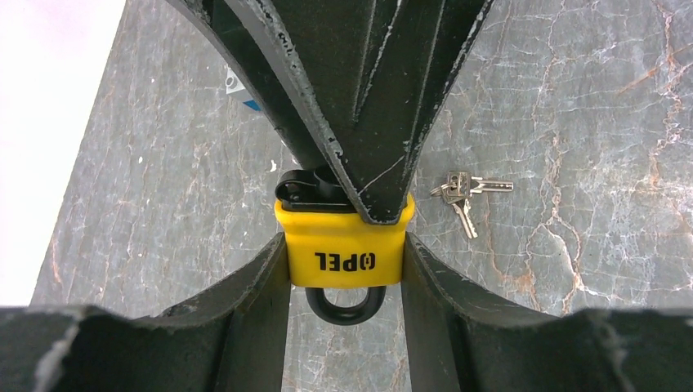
nearer the camera? the spot at pixel column 557, row 98 or the spot at pixel column 109, row 142 Of the spot at pixel column 109, row 142 and the spot at pixel column 557, row 98, the one nearer the lens is the spot at pixel column 557, row 98.
Could you tell me how far apart the spot at pixel column 208, row 149 and the spot at pixel column 125, row 136 really are? The Euclidean distance from the spot at pixel column 208, row 149 to the spot at pixel column 125, row 136 measures 15.7 cm.
Depth reading at the spot at pixel column 143, row 222? The spot at pixel column 143, row 222 appears at a camera distance of 38.9 cm.
From where the camera sits, does the spot at pixel column 107, row 148 lie nearer than the spot at pixel column 208, row 149? no
